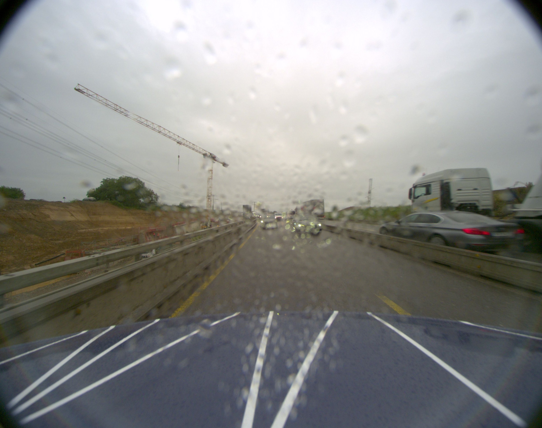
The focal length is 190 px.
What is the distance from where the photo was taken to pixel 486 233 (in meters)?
5.08

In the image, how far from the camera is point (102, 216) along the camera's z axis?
231ft

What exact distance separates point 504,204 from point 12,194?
324 ft

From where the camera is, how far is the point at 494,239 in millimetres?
4876

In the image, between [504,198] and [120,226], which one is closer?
[504,198]

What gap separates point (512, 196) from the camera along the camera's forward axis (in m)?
7.87

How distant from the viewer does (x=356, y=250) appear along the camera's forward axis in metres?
8.13

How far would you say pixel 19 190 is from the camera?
64.6 m

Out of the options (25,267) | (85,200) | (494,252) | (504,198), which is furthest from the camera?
(85,200)

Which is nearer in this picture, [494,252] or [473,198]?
[494,252]

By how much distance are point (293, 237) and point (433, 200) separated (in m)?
7.84

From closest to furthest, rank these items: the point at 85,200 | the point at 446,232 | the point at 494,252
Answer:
the point at 494,252 < the point at 446,232 < the point at 85,200

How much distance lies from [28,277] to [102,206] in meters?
49.4

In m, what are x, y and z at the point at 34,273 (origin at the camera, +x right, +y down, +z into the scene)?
(-41.20, 9.91, 32.98)

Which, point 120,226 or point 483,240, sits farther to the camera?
point 120,226

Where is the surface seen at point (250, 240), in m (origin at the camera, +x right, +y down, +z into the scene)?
(-1.36, 1.53, 12.18)

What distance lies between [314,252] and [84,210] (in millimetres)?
86486

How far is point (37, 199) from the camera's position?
55603 millimetres

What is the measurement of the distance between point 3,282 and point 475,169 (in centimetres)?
4951

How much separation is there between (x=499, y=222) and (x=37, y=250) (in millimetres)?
64339

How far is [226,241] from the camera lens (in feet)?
27.5

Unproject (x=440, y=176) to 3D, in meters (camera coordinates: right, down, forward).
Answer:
(8.18, -1.94, 9.24)

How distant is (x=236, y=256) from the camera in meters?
7.51
